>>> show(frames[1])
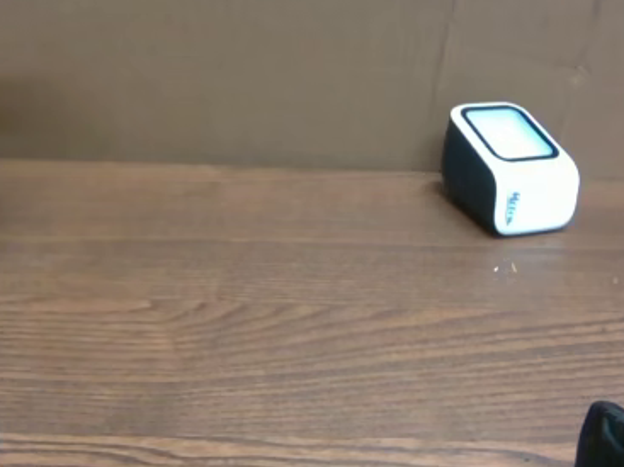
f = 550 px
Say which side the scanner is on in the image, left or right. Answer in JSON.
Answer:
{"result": "right"}
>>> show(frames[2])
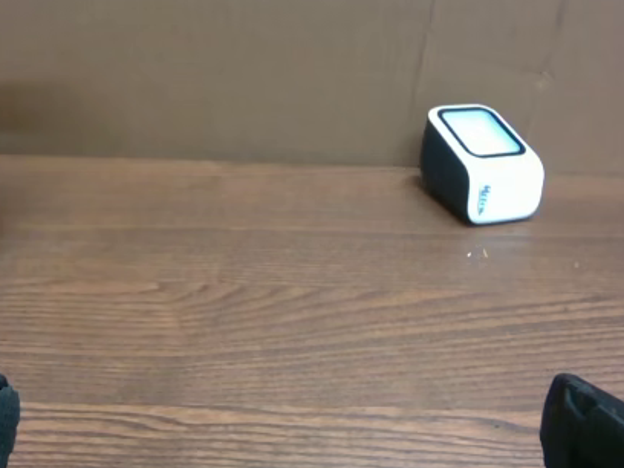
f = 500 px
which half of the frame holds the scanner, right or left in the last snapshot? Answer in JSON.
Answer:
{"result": "right"}
